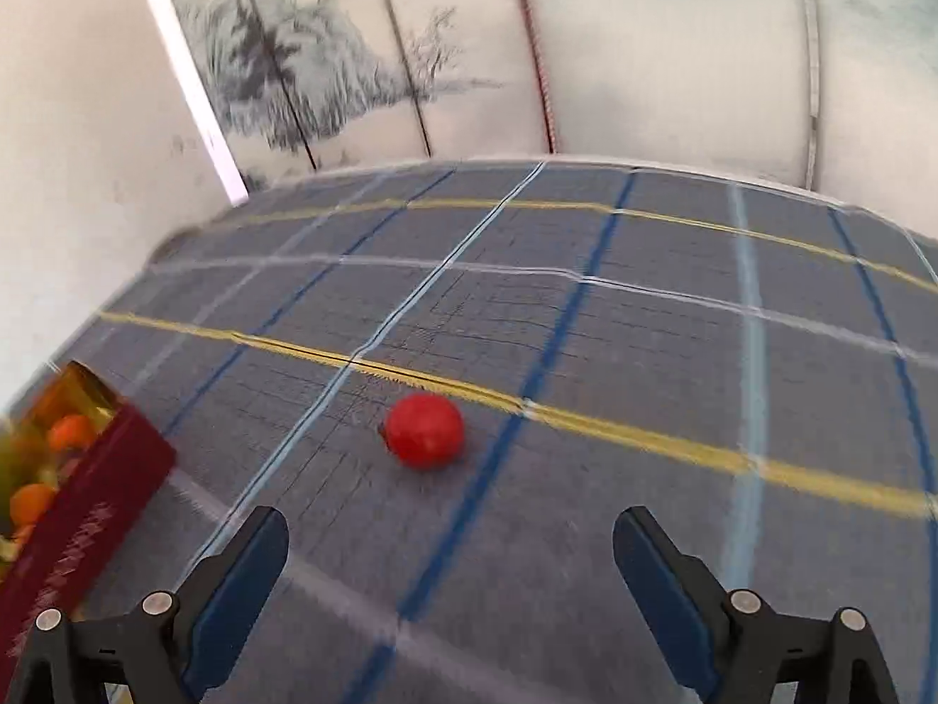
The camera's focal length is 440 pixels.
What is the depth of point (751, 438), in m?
0.15
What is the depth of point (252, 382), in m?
0.26
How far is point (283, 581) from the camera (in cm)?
15.5
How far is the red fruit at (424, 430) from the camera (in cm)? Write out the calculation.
Real size ≈ 3.1 cm
Edges: (389, 448), (459, 413)
Size in the image = sqrt((459 - 389)^2 + (448 - 413)^2) = 78 px
Depth = focal length * real size / size in the image = 440 * 3.1 / 78 = 17.5 cm
